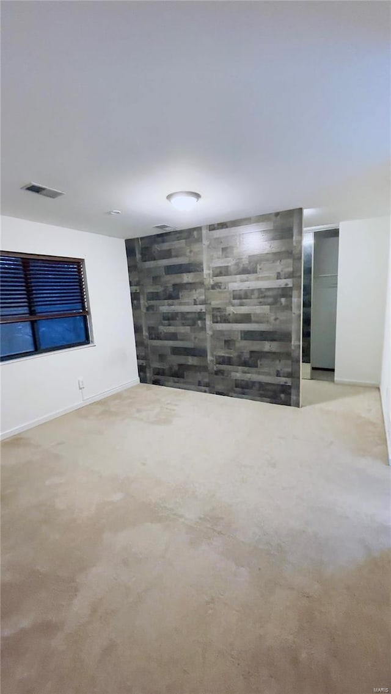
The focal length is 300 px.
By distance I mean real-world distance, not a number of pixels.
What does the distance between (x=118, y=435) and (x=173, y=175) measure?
2582mm

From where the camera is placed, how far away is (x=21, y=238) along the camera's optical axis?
11.3 ft

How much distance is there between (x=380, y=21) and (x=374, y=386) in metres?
4.31

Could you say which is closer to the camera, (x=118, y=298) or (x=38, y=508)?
(x=38, y=508)

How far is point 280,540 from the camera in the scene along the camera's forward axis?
1813 millimetres

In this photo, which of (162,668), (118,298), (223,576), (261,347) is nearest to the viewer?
(162,668)

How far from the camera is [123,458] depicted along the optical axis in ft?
9.29

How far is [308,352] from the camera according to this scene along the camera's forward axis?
5.68m

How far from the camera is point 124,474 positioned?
8.48 ft

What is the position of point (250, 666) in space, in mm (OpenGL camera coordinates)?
(221, -1283, -1211)

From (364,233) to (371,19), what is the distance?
3624 millimetres

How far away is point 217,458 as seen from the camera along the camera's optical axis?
2.75 m

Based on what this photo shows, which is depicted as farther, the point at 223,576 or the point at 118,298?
the point at 118,298

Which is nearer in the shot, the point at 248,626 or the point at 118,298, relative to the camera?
the point at 248,626

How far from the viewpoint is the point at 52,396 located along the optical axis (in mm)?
3832

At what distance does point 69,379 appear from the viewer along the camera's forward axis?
159 inches

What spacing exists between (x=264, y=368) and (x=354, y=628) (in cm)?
283

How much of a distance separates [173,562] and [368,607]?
97 cm

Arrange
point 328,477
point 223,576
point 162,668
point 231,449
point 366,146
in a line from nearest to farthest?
point 162,668, point 223,576, point 366,146, point 328,477, point 231,449

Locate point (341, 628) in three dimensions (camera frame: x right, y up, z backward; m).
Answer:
(0.64, -1.23, -1.32)

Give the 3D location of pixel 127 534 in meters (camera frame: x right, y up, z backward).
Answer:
(-0.43, -1.19, -1.92)

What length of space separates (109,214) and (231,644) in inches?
142

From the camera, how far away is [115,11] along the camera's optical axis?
99 centimetres
